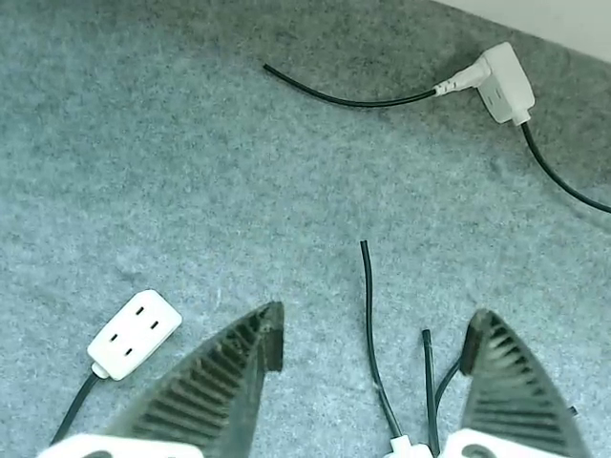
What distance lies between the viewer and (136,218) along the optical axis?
0.925 ft

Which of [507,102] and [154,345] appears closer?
[154,345]

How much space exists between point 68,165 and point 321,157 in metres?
0.166

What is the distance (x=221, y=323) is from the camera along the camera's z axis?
10.96 inches

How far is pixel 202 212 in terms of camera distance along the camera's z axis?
11.32 inches

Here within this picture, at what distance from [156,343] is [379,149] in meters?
0.195

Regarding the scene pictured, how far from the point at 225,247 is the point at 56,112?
144 mm

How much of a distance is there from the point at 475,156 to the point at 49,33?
0.310 metres

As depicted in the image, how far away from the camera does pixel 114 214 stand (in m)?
0.281

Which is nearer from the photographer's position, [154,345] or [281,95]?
[154,345]

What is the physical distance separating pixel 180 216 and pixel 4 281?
11.3 centimetres

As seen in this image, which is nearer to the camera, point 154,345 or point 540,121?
point 154,345

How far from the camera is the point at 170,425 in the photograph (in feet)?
0.265

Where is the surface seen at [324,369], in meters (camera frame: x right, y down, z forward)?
(0.004, 0.091, 0.281)

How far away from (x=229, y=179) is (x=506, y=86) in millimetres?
203

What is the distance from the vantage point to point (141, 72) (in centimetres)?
29.7

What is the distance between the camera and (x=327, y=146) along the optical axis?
0.304 meters

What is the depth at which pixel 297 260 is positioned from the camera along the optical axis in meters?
0.290

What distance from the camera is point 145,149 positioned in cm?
28.9

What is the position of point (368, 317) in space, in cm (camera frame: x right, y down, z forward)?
(3.4, 5.8, 28.4)

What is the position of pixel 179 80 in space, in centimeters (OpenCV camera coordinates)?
(-9.6, -10.3, 29.9)
